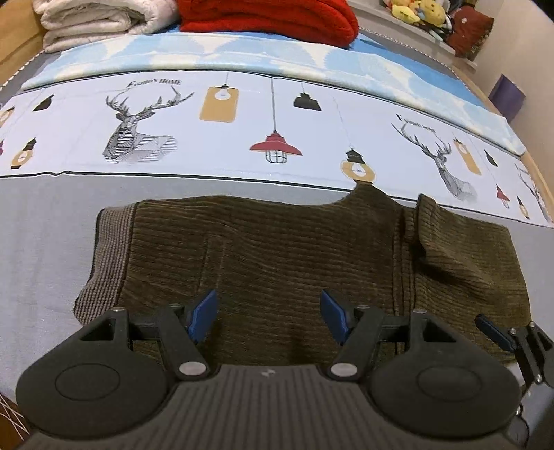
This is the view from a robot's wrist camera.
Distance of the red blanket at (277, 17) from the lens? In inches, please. about 22.1in
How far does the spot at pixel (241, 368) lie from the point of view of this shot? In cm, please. about 6.0cm
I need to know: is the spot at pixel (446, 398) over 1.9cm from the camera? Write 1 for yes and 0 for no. 1
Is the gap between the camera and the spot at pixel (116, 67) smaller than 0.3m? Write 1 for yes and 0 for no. 0
